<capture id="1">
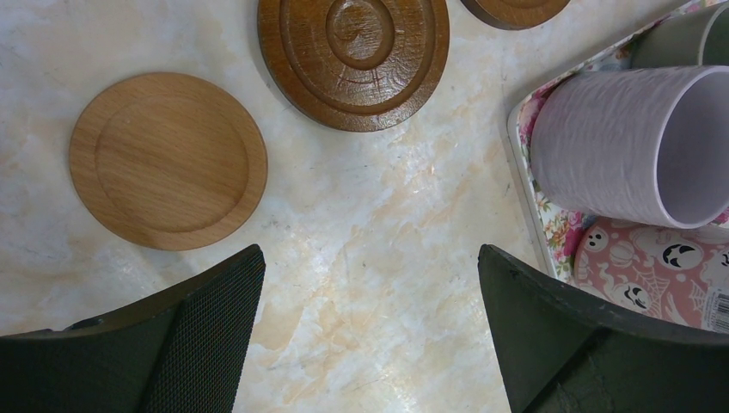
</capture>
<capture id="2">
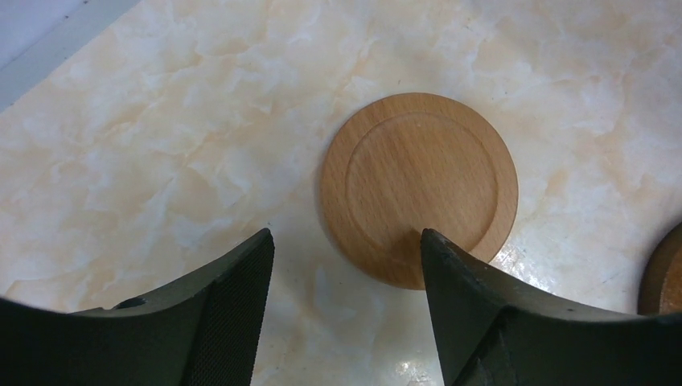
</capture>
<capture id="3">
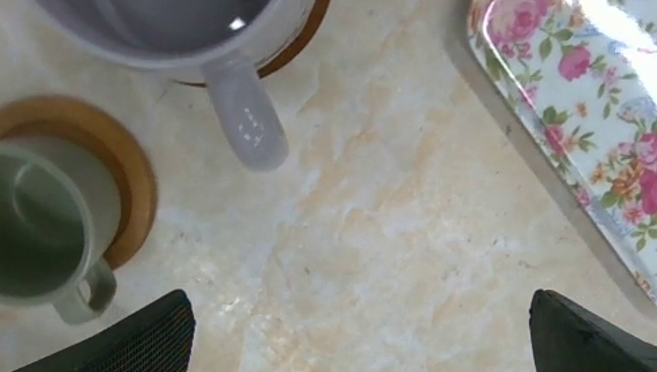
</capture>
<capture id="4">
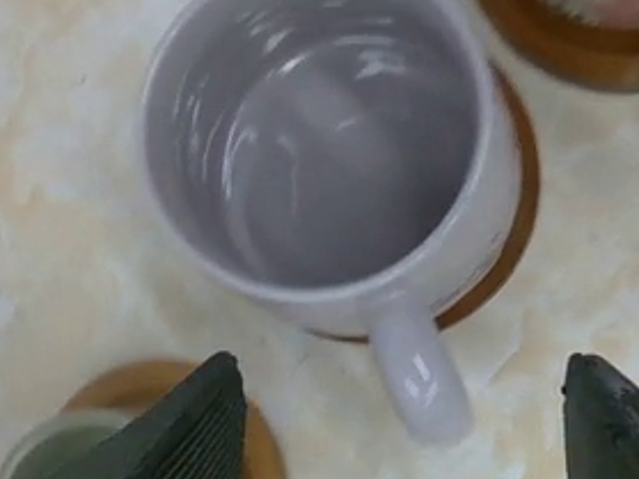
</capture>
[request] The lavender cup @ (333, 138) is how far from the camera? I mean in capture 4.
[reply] around 0.335 m
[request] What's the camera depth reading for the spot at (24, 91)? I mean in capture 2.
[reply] around 0.163 m
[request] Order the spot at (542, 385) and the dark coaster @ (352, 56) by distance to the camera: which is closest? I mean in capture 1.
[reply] the spot at (542, 385)
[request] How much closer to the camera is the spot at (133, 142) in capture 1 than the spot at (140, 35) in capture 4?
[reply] 0.187 m
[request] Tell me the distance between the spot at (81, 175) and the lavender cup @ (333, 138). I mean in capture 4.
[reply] around 0.097 m
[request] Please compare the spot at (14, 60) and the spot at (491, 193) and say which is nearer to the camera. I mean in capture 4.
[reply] the spot at (491, 193)
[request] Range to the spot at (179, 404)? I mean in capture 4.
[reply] around 0.122 m
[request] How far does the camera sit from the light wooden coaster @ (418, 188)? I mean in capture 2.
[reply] around 0.158 m
